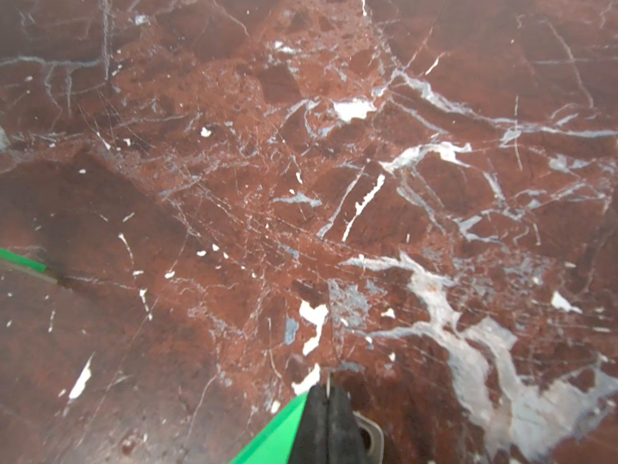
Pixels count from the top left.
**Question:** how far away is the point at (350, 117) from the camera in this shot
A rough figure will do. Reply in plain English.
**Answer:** Its depth is about 16 cm.

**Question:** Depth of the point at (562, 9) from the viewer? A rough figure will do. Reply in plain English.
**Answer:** I'd say 17 cm.

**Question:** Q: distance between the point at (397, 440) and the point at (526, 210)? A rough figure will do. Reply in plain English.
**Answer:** ~10 cm

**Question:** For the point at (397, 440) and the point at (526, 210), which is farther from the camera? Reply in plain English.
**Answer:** I think the point at (526, 210).

